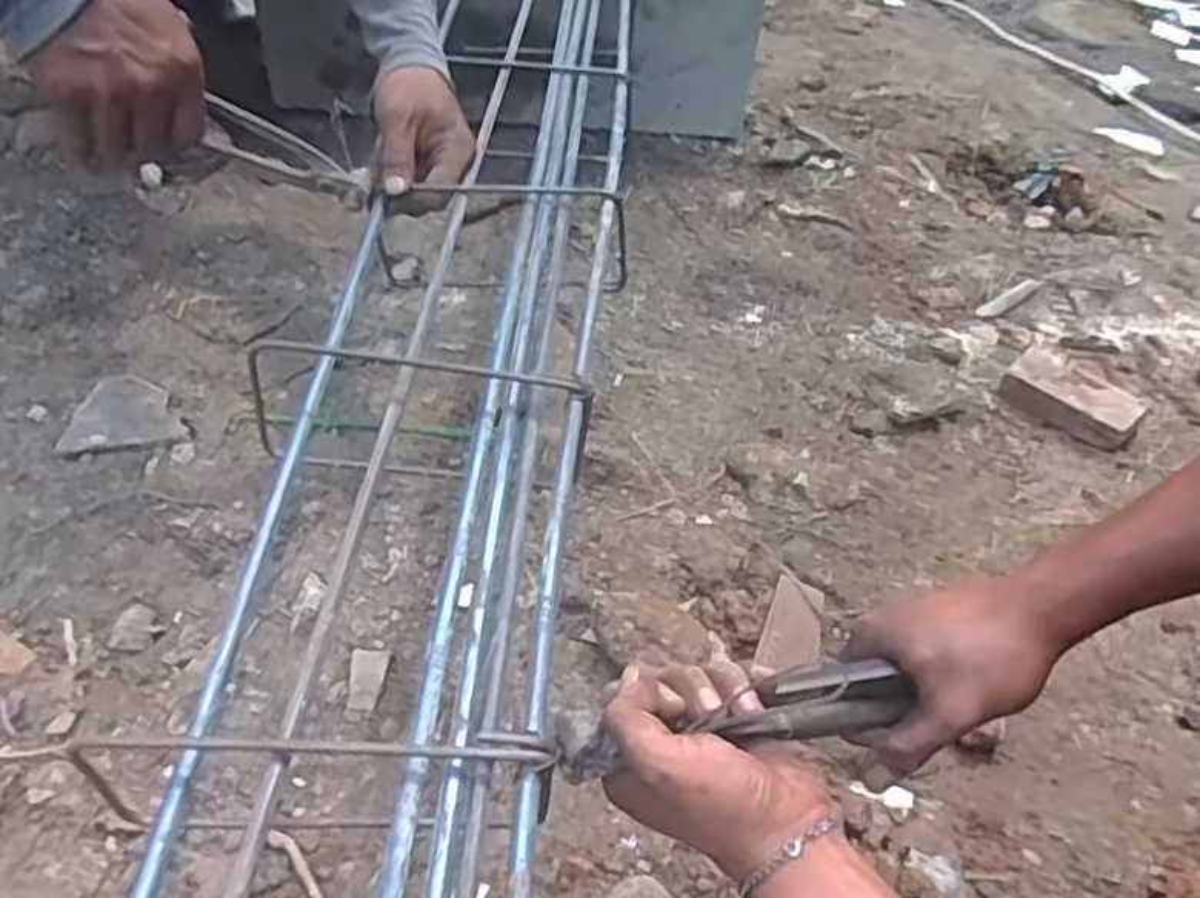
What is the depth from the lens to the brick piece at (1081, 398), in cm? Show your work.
Opposite edges: (1007, 368), (1136, 433)
Actual span across the view ~ 14.1 cm
Apparent span = sqrt((1136 - 1007)**2 + (433 - 368)**2) = 144 px
Focal length ~ 940 px
Distance from the camera = focal length * actual span / apparent span = 940 * 14.1 / 144 = 92.0 cm
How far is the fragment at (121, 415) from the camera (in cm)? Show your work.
Opposite edges: (53, 448), (189, 430)
Actual span across the view ~ 11.7 cm
Apparent span = sqrt((189 - 53)**2 + (448 - 430)**2) = 137 px
Distance from the camera = focal length * actual span / apparent span = 940 * 11.7 / 137 = 80.3 cm
